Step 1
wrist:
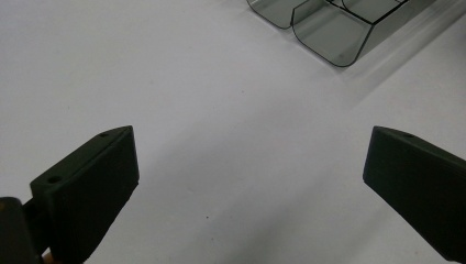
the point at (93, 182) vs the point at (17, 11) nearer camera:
The point at (93, 182)
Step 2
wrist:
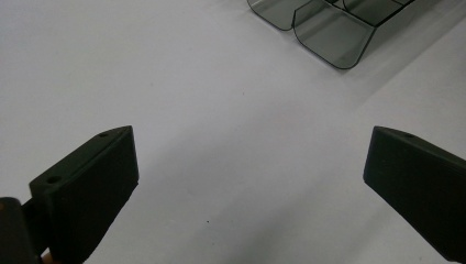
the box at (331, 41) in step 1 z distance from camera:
17.3 cm
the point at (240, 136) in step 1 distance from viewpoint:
16.4 cm
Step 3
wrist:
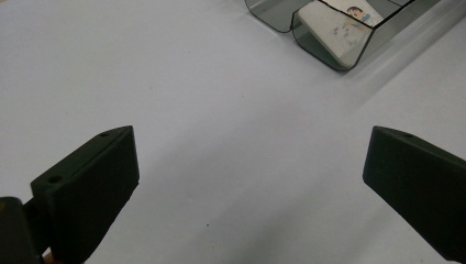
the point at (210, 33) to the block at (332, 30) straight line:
10.5 cm
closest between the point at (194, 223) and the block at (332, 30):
The point at (194, 223)
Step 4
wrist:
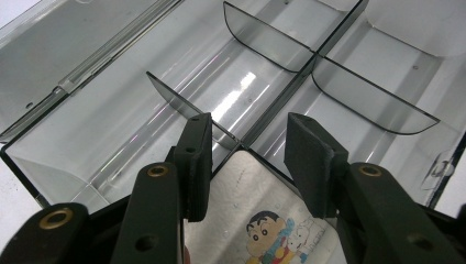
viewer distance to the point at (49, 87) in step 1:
19.9 cm
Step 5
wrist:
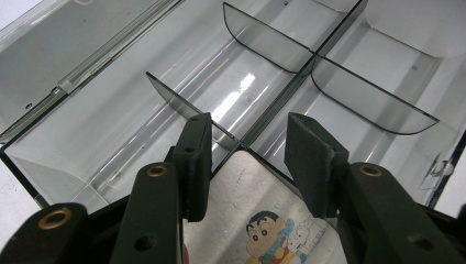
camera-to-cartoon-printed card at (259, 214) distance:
9.3 cm
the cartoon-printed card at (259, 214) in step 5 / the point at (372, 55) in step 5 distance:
12.0 cm
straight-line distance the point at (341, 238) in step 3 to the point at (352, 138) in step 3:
6.4 cm
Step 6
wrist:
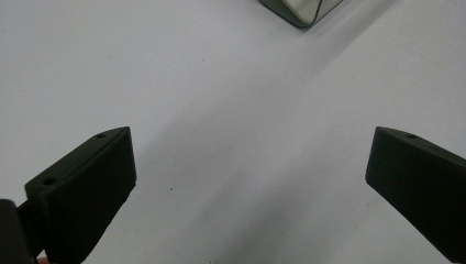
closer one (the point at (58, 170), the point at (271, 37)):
The point at (58, 170)
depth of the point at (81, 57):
18.4 cm
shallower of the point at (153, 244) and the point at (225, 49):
The point at (153, 244)
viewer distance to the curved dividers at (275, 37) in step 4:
12.6 cm
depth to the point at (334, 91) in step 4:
13.4 cm
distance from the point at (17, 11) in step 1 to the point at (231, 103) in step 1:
26.5 cm
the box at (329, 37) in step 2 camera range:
17.1 cm
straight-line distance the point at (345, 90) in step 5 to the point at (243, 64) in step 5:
6.1 cm
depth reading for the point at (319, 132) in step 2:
15.9 cm
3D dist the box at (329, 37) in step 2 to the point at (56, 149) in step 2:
21.1 cm
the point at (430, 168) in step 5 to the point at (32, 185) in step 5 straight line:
16.8 cm
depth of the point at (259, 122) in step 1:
16.7 cm
